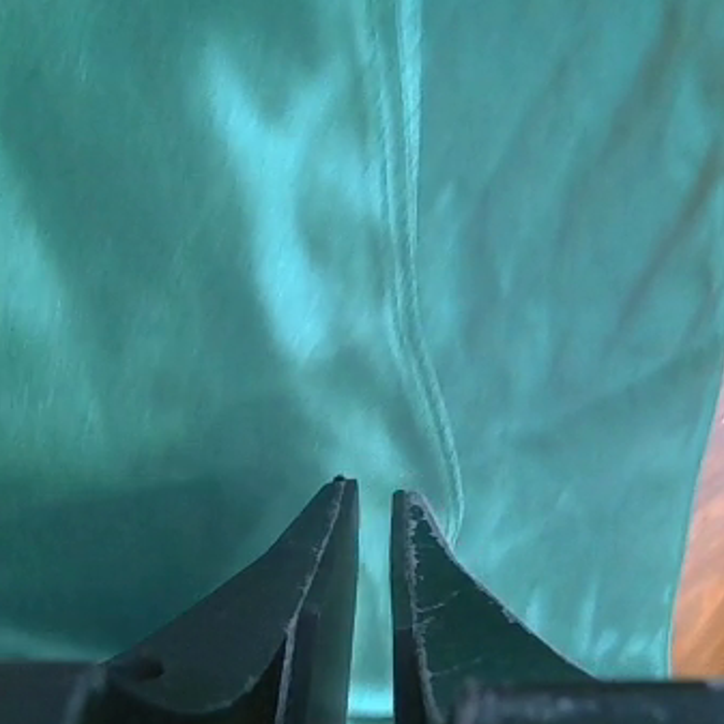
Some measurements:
Operator check: the green cloth at x=175, y=183 left or right of TCP?
Answer:
Left!
What is the distance between the camera and the green cloth at x=175, y=183?
Answer:
130 millimeters or so.
